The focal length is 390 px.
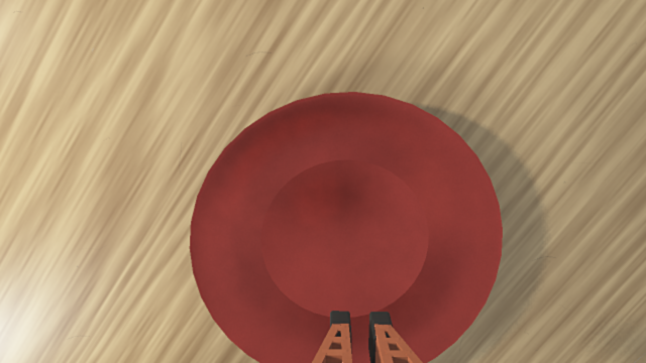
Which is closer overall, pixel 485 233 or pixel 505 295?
pixel 485 233

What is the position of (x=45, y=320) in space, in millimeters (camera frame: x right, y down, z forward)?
(-199, 100, 279)

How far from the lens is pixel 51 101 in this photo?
0.246m

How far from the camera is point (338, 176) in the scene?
256 millimetres

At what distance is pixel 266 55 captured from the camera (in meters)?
0.242

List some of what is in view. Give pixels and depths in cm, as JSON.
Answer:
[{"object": "plate", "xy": [345, 228], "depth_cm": 26.4}]

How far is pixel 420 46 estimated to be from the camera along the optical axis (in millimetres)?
243

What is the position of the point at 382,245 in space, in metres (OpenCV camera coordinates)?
(0.040, 0.044, 0.267)

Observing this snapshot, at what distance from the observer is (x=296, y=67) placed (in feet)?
0.800

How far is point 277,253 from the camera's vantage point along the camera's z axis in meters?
0.267

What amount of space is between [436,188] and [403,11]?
112 millimetres

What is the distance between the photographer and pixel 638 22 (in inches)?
9.51

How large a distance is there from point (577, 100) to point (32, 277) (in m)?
0.387

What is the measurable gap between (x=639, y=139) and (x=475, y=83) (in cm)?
11.8

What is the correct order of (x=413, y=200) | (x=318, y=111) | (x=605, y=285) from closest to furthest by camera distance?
(x=318, y=111)
(x=413, y=200)
(x=605, y=285)

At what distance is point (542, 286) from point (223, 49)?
273 millimetres

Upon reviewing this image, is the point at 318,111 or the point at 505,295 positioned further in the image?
the point at 505,295

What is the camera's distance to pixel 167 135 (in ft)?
0.827
